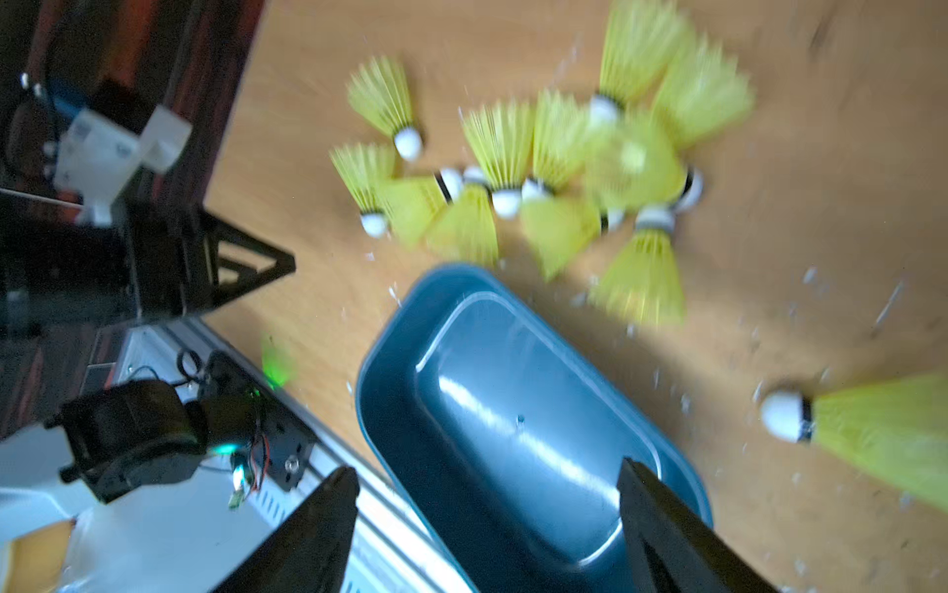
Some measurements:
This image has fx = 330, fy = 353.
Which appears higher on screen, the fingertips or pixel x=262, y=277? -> In the picture, pixel x=262, y=277 appears higher than the fingertips.
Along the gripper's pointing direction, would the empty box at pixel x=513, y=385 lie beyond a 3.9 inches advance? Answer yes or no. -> yes
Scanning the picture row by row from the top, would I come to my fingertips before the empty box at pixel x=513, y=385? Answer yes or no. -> No.
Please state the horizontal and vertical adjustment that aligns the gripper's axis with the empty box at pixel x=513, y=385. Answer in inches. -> In the end effector's frame, pointing the fingers straight at the empty box at pixel x=513, y=385 calls for a shift of 1.2 inches to the right and 4.2 inches down.
